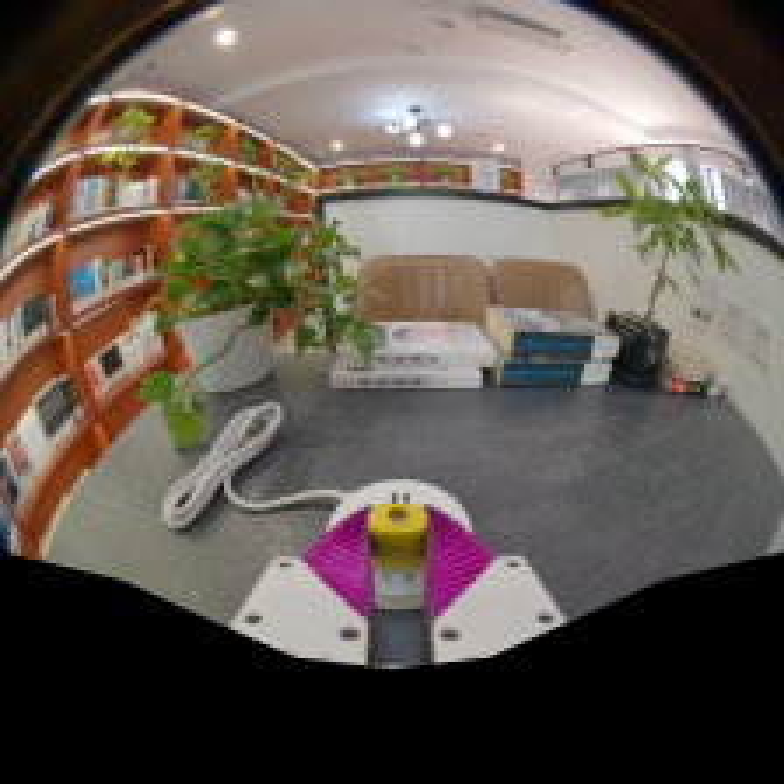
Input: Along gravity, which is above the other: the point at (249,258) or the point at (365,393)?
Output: The point at (249,258).
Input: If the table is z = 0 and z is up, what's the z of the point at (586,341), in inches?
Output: 3 inches.
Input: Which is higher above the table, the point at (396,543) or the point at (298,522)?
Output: The point at (396,543).
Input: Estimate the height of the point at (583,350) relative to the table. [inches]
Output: 2 inches.
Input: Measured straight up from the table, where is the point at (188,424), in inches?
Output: 1 inch.
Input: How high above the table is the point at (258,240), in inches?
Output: 9 inches.
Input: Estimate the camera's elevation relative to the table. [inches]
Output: 8 inches.
